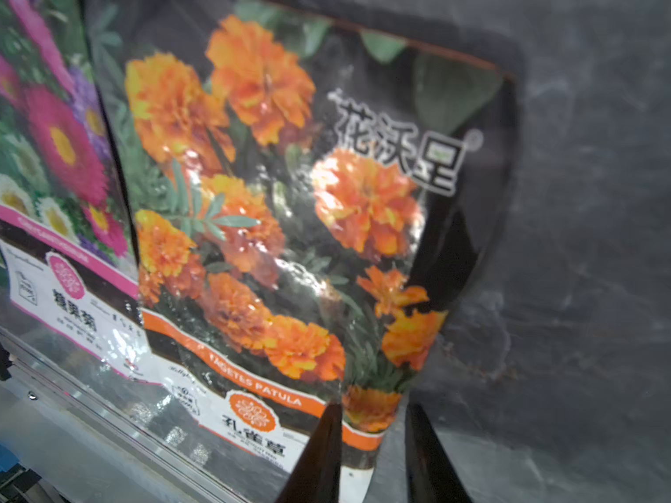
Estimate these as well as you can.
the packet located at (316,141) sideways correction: left: 1.2 cm
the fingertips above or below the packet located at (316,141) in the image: below
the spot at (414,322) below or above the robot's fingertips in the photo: above
